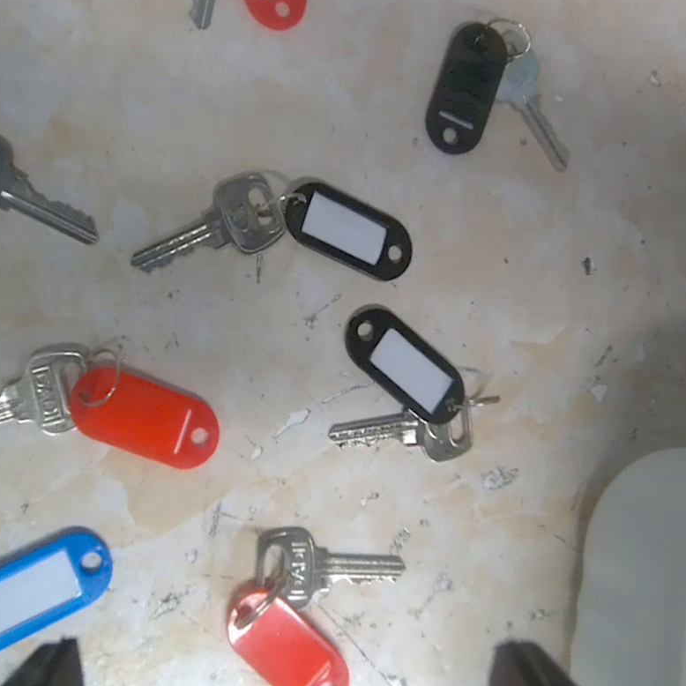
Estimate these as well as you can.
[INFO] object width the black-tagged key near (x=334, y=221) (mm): 22
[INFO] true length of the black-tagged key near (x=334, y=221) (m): 0.050
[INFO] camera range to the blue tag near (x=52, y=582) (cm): 18.3
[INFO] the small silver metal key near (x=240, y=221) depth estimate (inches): 8.0
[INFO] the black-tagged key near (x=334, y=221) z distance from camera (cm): 20.8
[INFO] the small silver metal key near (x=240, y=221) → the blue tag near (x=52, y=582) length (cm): 12.3
